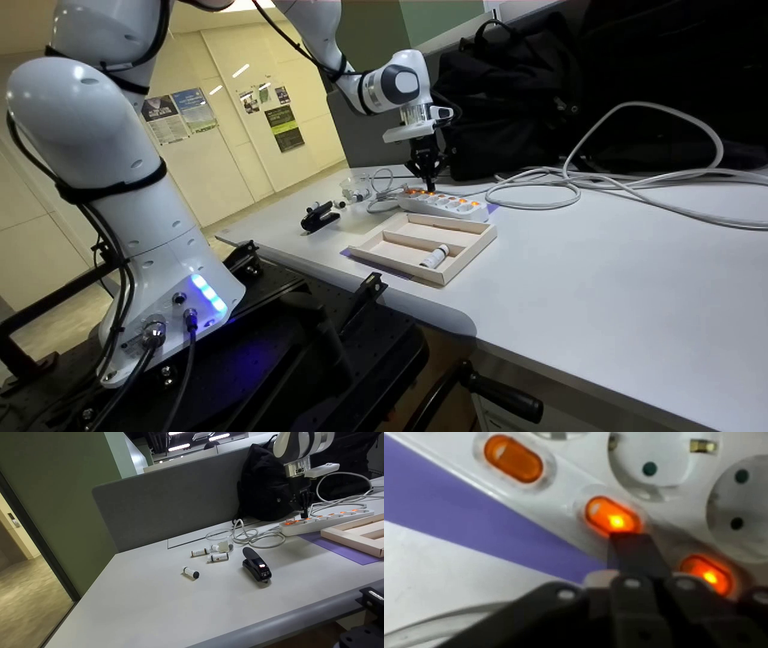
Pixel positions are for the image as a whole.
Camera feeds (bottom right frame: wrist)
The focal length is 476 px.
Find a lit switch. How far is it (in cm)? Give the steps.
Location: (610, 515)
Edge pixels: (587, 506), (636, 532)
Size in the image = sqrt((636 - 587)^2 + (532 - 506)^2) = 55 px
Real size ≈ 2.0 cm
Depth = focal length * real size / size in the image = 476 * 2.0 / 55 = 17.3 cm
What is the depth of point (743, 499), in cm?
18.7
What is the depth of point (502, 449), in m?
0.166
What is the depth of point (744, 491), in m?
0.187
